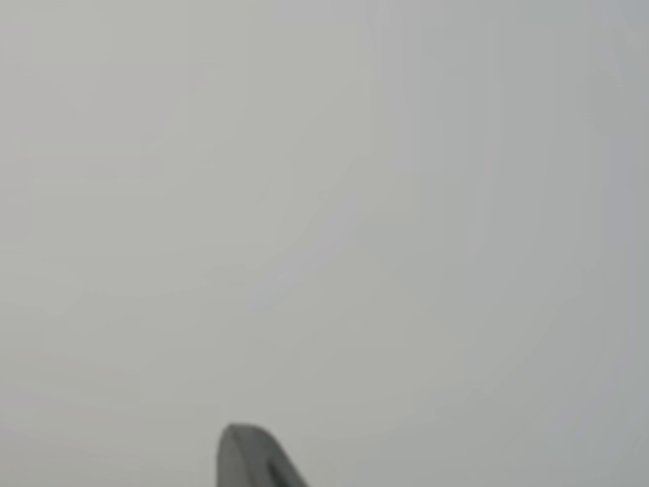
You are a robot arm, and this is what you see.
**What is the distance between the camera and point column 479, row 339?**
54.8 cm

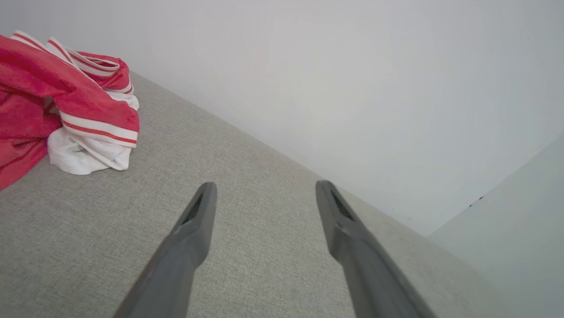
**What is the distance between the camera and the garment seen at column 21, row 103?**
16.9 cm

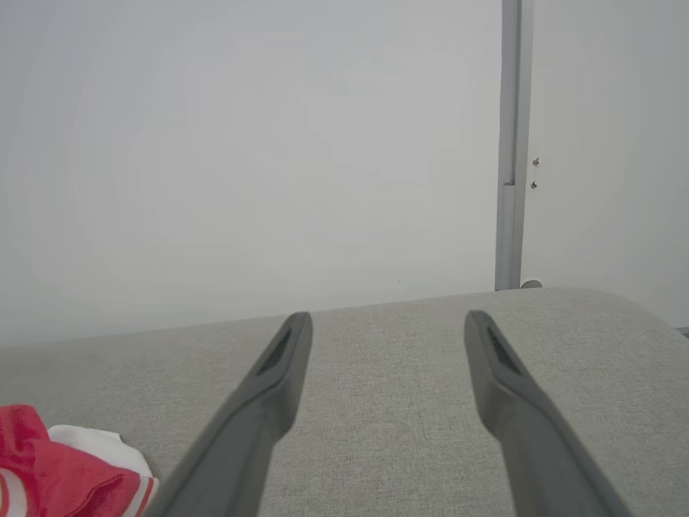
**What is the distance between the camera and the garment seen at column 8, row 457?**
23.5 cm

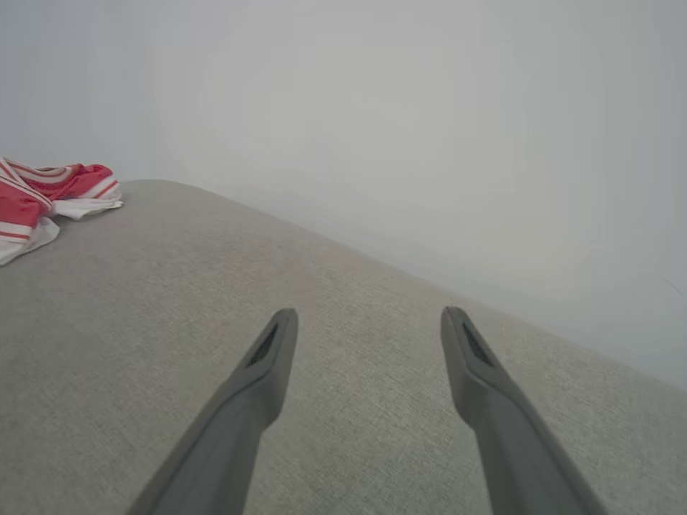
**What is the distance between the camera and point column 602, row 408?**
23.1 cm

